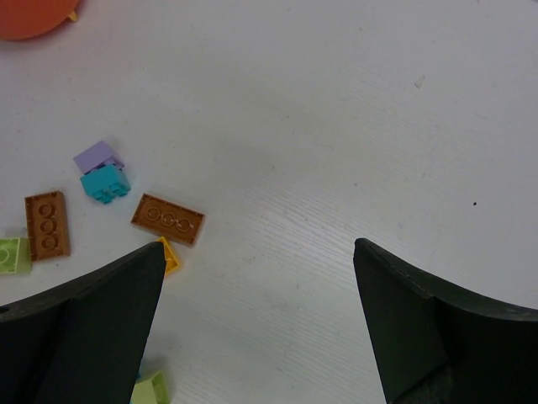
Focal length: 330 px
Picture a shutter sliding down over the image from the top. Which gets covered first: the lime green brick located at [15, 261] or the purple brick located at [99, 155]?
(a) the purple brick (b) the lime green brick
a
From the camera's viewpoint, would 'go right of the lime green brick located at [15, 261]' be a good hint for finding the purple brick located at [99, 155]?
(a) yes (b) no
a
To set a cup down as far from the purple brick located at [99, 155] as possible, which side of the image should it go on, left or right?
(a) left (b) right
b
